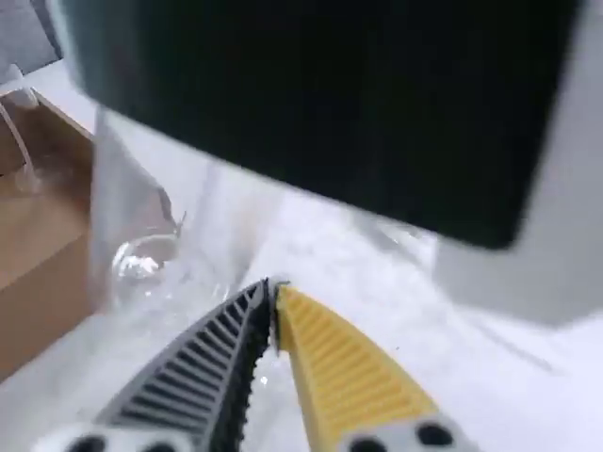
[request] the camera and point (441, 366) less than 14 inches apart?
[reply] Yep
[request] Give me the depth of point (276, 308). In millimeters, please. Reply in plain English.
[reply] From the viewpoint of this photo, point (276, 308) is 127 millimeters away.
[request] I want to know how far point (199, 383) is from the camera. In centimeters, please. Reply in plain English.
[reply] Point (199, 383) has a depth from the camera of 9.0 centimeters.
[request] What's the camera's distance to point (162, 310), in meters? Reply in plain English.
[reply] Seen from the camera, point (162, 310) lies at a depth of 0.250 meters.
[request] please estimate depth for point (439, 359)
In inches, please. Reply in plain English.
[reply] The camera sees point (439, 359) at a depth of 8.4 inches.
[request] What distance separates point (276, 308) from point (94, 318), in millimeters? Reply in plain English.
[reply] In the real scene, point (276, 308) and point (94, 318) are separated by 173 millimeters, point to point.
